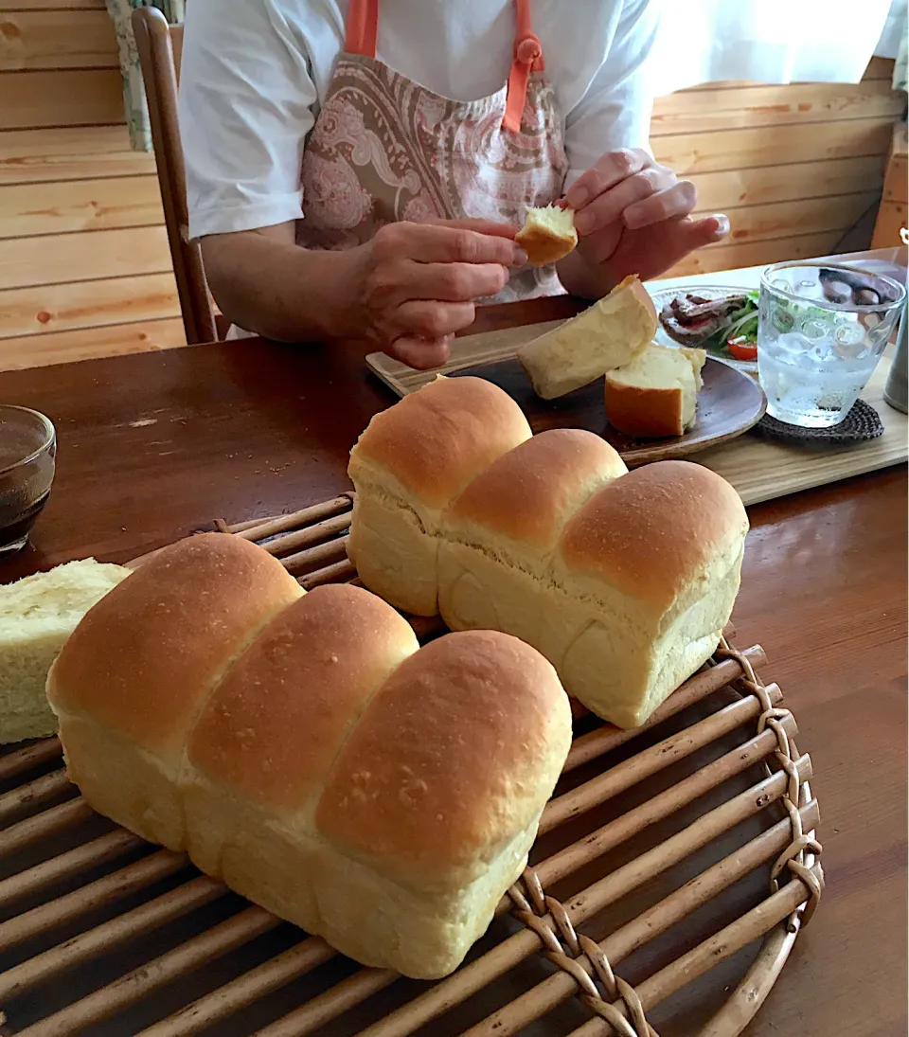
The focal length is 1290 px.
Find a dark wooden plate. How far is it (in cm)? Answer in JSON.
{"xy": [589, 413], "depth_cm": 81.1}
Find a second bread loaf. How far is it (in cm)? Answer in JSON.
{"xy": [313, 745], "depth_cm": 51.6}
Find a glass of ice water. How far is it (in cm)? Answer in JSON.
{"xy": [822, 337], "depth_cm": 78.7}
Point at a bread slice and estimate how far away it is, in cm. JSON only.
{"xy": [591, 341], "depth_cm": 81.4}
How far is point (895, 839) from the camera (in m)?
0.57
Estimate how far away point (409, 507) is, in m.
0.64
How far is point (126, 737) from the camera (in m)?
0.53
